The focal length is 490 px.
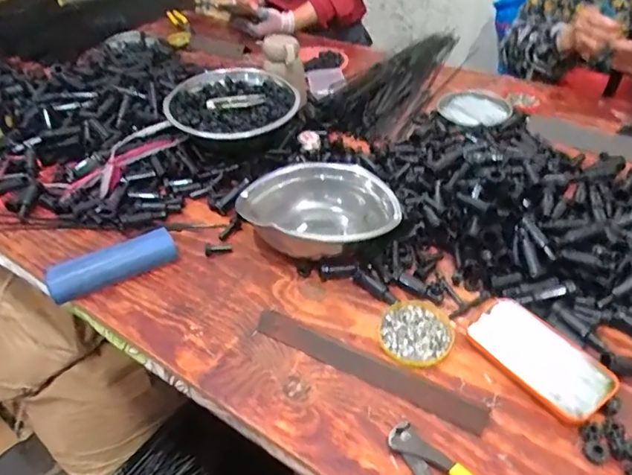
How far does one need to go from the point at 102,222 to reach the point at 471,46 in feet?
5.467

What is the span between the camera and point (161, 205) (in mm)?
762

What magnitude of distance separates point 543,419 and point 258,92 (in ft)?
2.310

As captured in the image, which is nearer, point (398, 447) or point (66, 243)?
point (398, 447)

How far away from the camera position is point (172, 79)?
99.4 centimetres

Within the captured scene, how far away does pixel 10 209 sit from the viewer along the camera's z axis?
75.8cm

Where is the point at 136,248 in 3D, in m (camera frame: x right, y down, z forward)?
(-0.245, 0.015, 0.669)

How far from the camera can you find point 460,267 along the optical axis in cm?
62.9

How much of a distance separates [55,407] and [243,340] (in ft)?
2.381

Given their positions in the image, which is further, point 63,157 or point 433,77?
point 433,77

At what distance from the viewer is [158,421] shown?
3.681ft

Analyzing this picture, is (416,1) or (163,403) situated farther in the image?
(416,1)

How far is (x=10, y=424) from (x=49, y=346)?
0.471m

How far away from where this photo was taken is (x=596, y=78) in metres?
1.231

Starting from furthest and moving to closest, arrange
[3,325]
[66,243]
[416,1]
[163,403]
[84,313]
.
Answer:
[416,1], [163,403], [3,325], [66,243], [84,313]

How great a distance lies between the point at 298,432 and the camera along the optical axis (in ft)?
1.600

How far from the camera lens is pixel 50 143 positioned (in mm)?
857

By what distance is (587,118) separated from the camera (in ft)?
3.010

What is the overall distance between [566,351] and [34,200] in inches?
30.67

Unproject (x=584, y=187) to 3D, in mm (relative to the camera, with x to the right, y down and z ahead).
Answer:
(408, -76, 744)

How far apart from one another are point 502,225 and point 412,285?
0.499 feet

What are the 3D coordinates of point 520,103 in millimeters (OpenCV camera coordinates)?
(406, -265, 972)

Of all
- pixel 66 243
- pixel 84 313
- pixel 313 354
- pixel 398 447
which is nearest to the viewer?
pixel 398 447
